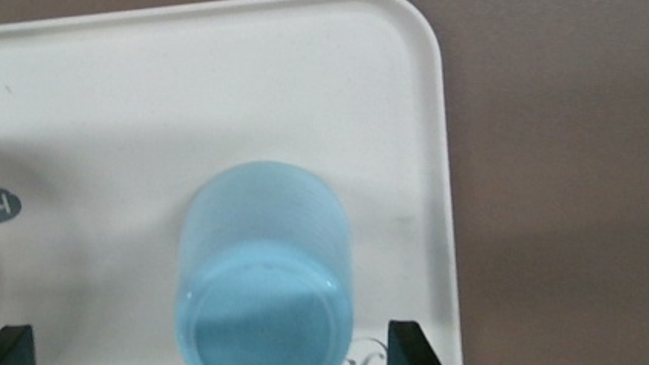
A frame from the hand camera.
- If the camera turned away from the tray @ x=82, y=129 by mistake, from which edge of the view would the tray @ x=82, y=129 leave, right or left?
- Left
- Tapping the tray @ x=82, y=129 on its left edge sends it which way, away from the centre or toward the centre of the image?
- Toward the centre
